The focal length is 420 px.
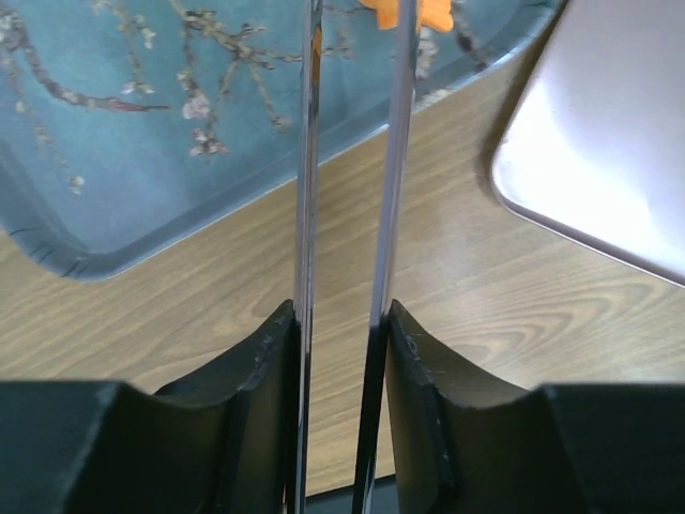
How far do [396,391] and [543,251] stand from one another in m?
0.146

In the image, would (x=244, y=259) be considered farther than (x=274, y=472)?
Yes

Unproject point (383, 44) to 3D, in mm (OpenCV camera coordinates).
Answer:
(17, -97, 187)

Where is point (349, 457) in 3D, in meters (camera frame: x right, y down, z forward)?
(0.002, 0.132, 0.279)

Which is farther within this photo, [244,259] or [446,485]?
[244,259]

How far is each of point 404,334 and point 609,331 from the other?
6.83 inches

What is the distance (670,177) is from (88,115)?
0.289m

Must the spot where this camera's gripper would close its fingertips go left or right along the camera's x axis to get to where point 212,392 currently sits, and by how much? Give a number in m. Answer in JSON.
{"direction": "left", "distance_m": 0.021}

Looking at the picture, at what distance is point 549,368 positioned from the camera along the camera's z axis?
0.236 metres

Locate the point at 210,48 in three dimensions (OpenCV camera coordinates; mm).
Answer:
(-64, -100, 197)

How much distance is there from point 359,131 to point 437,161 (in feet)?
0.139

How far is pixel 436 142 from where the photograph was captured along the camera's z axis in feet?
0.666

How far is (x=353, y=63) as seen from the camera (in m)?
0.192

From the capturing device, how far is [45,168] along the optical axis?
231 mm

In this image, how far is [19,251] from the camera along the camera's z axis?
259 millimetres

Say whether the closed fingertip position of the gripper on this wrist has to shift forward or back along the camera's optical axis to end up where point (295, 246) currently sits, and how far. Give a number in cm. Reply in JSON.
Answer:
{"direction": "forward", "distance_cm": 8.3}

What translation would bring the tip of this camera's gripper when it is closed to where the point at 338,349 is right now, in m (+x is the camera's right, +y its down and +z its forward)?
(-0.003, 0.036, 0.101)

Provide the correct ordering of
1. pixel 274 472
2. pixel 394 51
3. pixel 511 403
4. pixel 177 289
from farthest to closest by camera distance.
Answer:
pixel 177 289, pixel 394 51, pixel 274 472, pixel 511 403

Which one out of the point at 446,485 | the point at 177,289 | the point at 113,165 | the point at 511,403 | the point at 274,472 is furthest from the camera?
the point at 177,289

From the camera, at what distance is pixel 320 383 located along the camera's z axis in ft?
0.857

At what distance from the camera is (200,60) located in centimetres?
19.9

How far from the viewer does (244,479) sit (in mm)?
67

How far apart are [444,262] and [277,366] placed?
0.147m

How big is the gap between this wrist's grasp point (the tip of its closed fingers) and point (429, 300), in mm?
96

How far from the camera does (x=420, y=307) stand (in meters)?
0.234

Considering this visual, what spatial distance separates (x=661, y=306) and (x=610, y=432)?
9.21 inches
